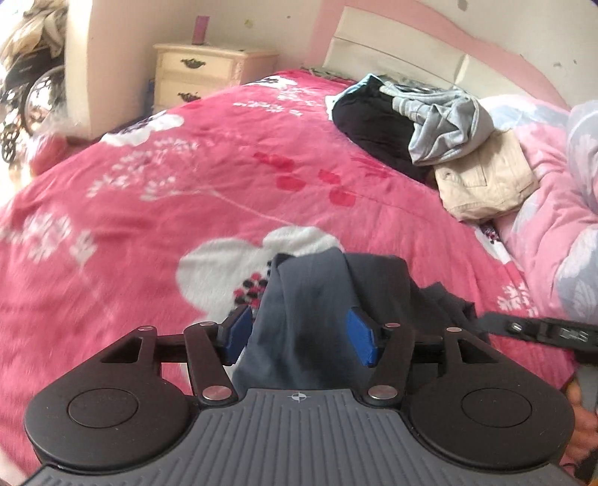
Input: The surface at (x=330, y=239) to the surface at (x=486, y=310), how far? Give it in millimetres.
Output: 247
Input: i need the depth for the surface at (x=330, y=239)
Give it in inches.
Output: 14.2
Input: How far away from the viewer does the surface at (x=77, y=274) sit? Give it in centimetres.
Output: 21.7
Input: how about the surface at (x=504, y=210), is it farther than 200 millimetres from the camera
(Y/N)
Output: Y
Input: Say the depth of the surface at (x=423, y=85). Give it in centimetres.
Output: 105.2
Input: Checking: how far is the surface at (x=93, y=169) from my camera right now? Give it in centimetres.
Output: 32.4
